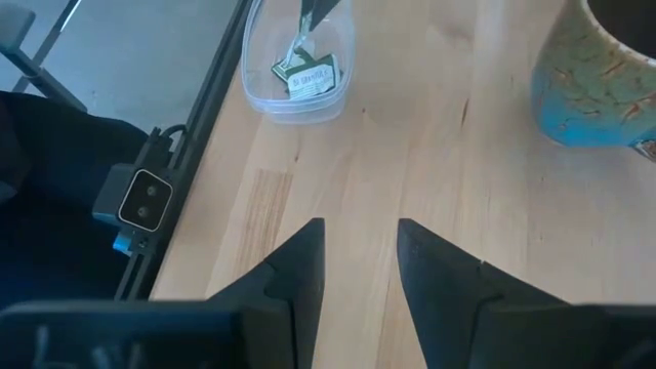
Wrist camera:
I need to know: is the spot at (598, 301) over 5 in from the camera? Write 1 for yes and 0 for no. 1
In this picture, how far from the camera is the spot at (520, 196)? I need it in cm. 25.6
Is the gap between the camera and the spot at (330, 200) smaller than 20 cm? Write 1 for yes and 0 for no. 0
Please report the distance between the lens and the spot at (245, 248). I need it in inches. 10.9
